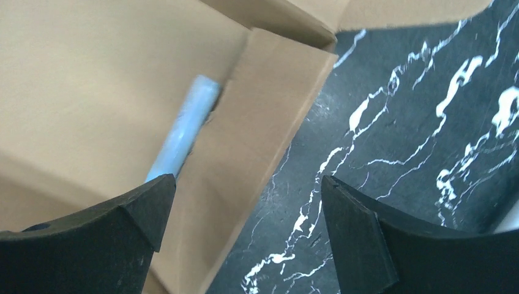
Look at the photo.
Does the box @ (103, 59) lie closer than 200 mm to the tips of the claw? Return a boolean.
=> True
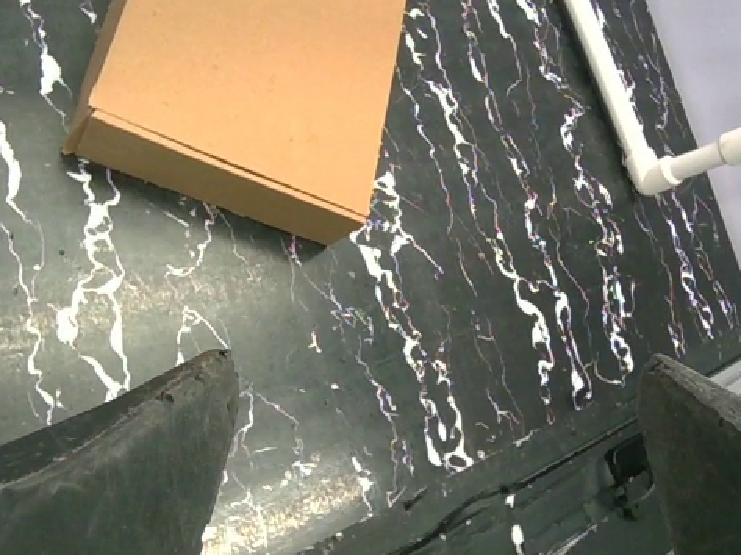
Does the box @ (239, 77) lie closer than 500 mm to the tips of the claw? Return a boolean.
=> True
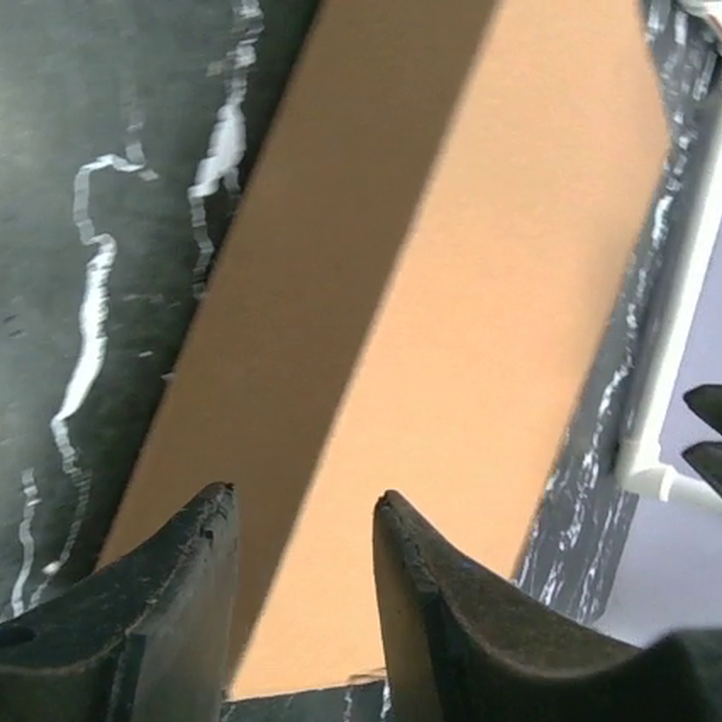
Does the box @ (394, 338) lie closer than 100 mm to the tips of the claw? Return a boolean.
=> True
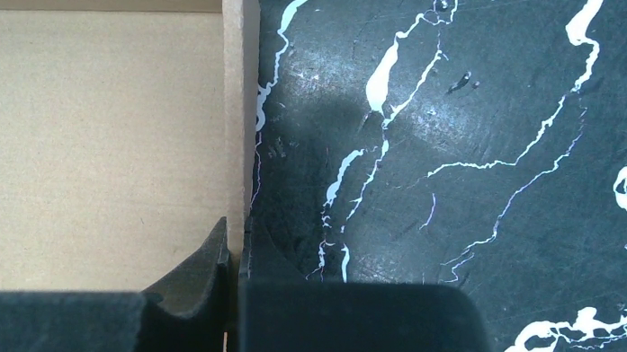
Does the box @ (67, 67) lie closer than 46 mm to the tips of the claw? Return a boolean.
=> False
